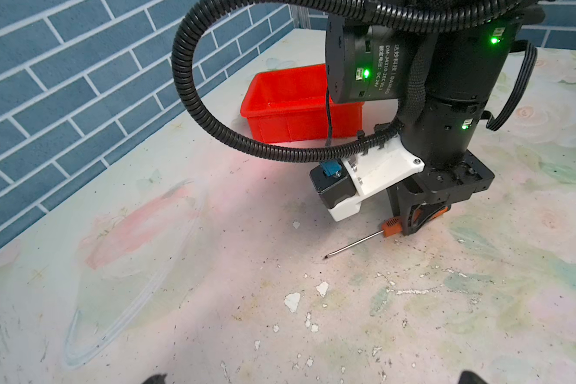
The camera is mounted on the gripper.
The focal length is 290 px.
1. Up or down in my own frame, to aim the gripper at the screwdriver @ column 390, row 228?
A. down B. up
A
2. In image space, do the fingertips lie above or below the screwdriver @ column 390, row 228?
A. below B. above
A
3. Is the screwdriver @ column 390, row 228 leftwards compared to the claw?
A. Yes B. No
B
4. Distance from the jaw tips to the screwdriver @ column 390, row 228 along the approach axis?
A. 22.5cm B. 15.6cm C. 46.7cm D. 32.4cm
A
